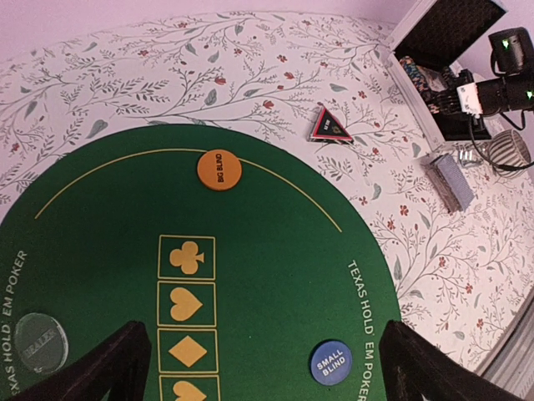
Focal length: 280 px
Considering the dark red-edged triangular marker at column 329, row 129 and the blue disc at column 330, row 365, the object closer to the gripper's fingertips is the blue disc.
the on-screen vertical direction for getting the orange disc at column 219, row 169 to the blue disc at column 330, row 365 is down
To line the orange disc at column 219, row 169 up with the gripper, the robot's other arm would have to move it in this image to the right.
